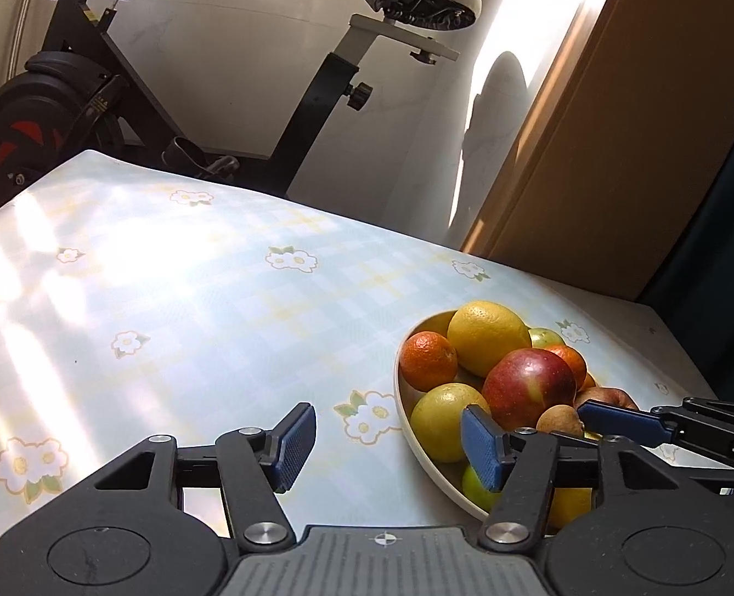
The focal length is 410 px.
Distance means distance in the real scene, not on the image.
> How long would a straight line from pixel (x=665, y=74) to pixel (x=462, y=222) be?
Straight line: 387 mm.
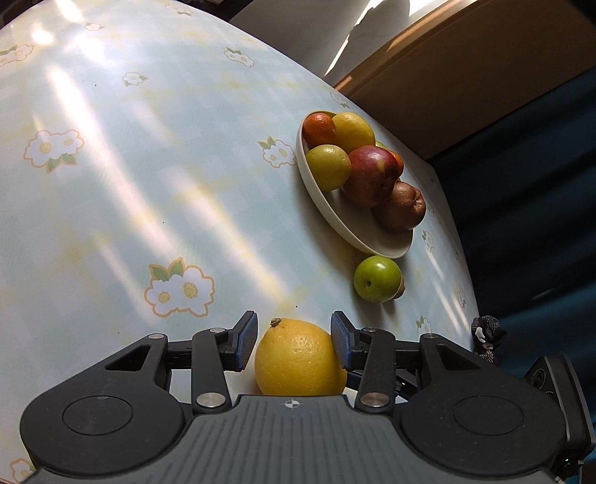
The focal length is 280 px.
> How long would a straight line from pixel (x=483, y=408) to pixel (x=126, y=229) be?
Straight line: 189 mm.
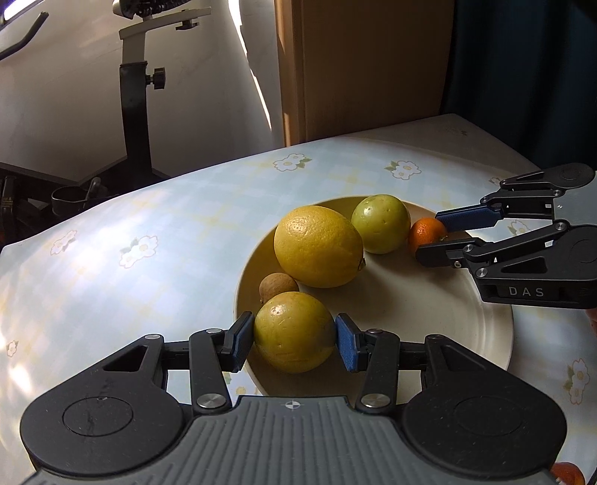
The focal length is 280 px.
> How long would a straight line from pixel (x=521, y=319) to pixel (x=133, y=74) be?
Straight line: 745 mm.
